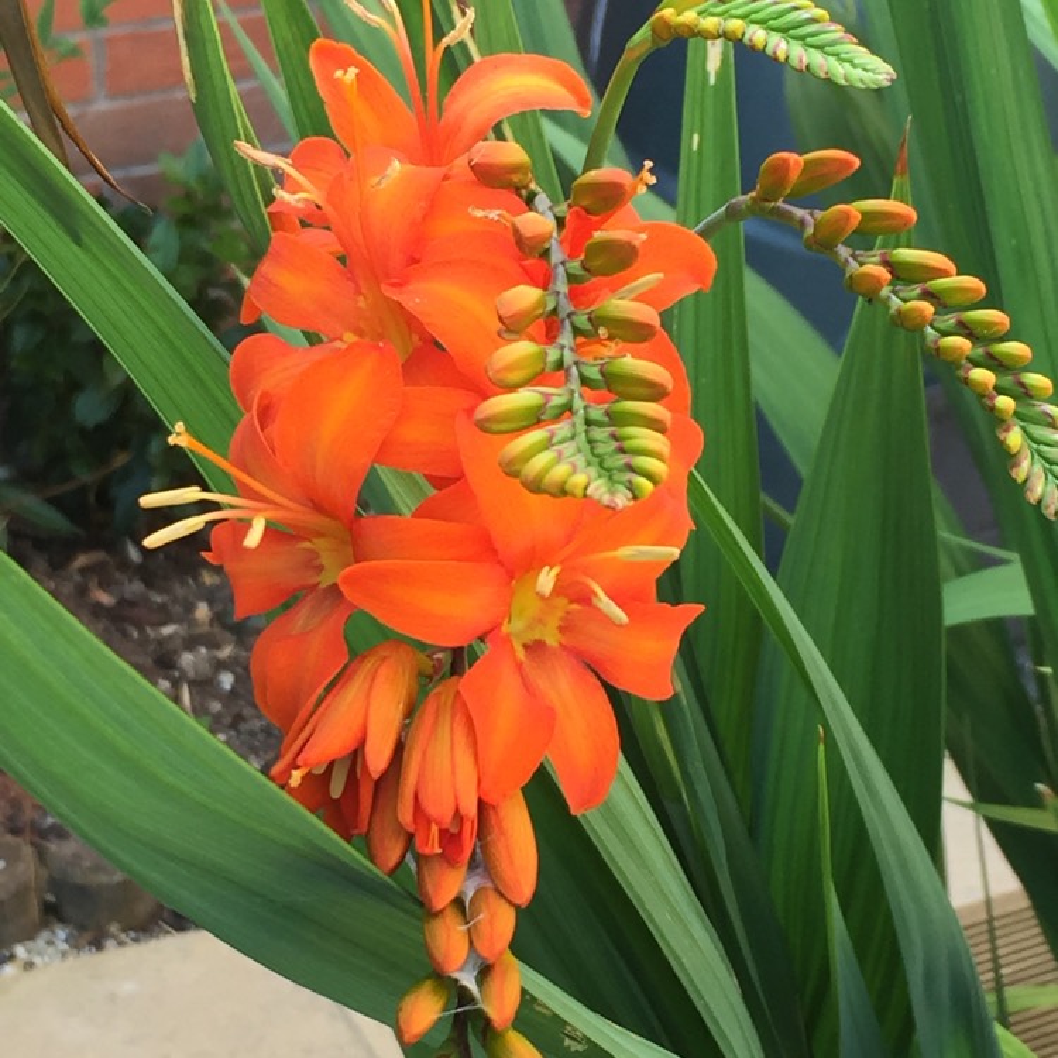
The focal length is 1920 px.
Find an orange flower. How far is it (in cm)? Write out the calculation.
Location: (539, 612)
Edges: (469, 423), (596, 804)
Span in the image = sqrt((596 - 469)^2 + (804 - 423)^2) = 402 px
True span ≈ 7.7 cm
Distance from the camera = focal length * true span / span in the image = 1920 * 7.7 / 402 = 36.8 cm
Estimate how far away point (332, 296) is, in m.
0.400
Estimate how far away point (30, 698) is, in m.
0.379
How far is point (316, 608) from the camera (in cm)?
38.9
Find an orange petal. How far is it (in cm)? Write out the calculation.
Location: (337, 423)
Edges: (311, 495), (367, 344)
Span in the image = sqrt((367 - 311)^2 + (495 - 344)^2) = 161 px
True span ≈ 3.1 cm
Distance from the camera = focal length * true span / span in the image = 1920 * 3.1 / 161 = 37.0 cm
